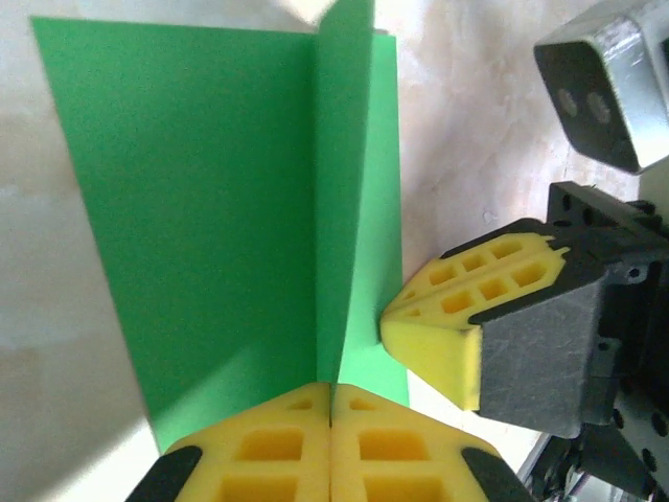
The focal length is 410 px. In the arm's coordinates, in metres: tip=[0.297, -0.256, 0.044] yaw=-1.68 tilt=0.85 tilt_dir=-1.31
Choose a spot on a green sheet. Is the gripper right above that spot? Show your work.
Green sheet: pixel (199, 128)
Where the gripper would land: (254, 365)
Gap right in the image ≈ -0.014 m
Gap up in the image ≈ 0.062 m
Image right, in the arm's axes = (cos(yaw), sin(yaw)) = (cos(-1.68), sin(-1.68)) = (-0.109, -0.994)
Image up, in the arm's axes = (-sin(yaw), cos(yaw)) = (0.994, -0.109)
Move = gap right × image right + gap up × image up = -0.014 × (-0.109, -0.994) + 0.062 × (0.994, -0.109) = (0.063, 0.007) m
Target = tip + move = (0.297, -0.256) + (0.063, 0.007) = (0.360, -0.249) m
Length of the move = √(0.063² + 0.007²) = 0.063 m
Lined up (within 0.02 m)? 0.063 ≥ 0.02, so no
